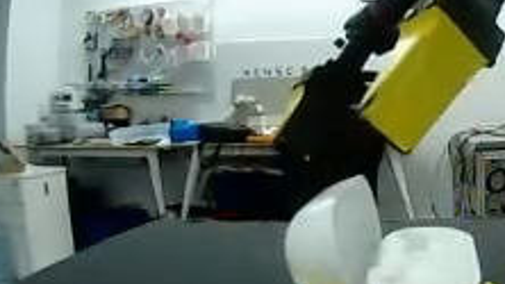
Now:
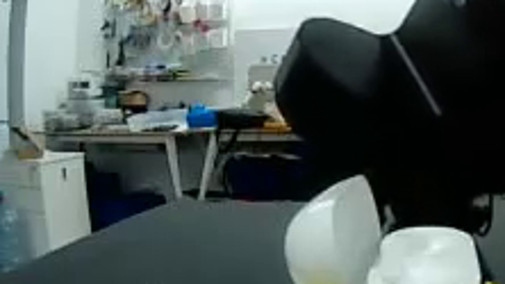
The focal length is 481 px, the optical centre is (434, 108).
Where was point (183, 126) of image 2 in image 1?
[165, 140]
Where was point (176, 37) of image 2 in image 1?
[158, 50]
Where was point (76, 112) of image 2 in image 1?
[58, 126]
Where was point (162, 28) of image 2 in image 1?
[144, 41]
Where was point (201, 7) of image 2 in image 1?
[183, 20]
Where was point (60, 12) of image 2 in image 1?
[42, 24]
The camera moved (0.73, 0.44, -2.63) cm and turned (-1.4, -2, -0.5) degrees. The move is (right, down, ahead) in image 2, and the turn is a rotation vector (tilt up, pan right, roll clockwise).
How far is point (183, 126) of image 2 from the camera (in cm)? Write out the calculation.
In image 1: (165, 140)
Lens distortion: too large to triangulate
Depth by eye: about 256.9 cm
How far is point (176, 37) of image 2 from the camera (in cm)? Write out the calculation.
In image 1: (158, 50)
Lens distortion: too large to triangulate
Depth by eye: about 306.2 cm
